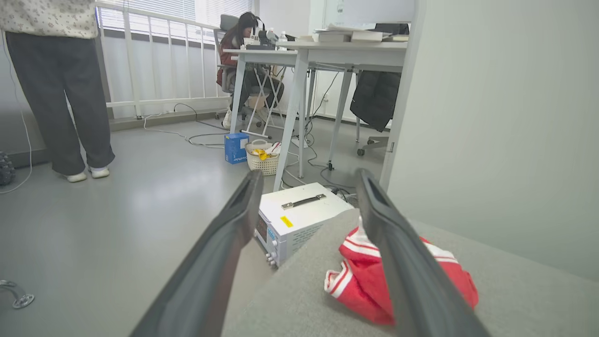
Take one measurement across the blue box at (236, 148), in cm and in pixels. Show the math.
Physical size: about 20.2 cm
Opposite edges: (236, 133), (236, 163)
Apparent size = 163 - 133 = 30 px
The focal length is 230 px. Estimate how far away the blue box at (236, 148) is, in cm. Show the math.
Depth = focal length * physical size / apparent size = 230 * 20.2 / 30 = 154.9 cm
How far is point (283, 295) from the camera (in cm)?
29.5
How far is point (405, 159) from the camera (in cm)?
66.8
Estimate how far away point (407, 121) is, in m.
0.637
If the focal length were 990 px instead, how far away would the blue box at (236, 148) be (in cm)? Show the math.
Depth = focal length * physical size / apparent size = 990 * 20.2 / 30 = 666.6 cm
